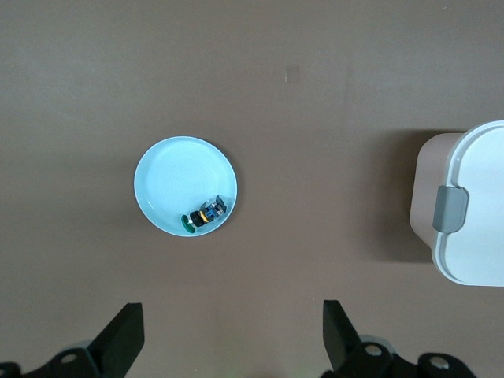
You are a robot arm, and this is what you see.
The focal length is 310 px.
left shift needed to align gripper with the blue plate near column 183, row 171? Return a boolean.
True
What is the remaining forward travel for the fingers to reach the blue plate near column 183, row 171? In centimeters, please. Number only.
39.7
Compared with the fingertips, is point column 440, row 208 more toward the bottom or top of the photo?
Top
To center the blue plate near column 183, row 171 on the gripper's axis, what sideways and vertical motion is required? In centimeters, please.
12.0 left, then 6.6 up
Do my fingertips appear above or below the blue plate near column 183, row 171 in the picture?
Below
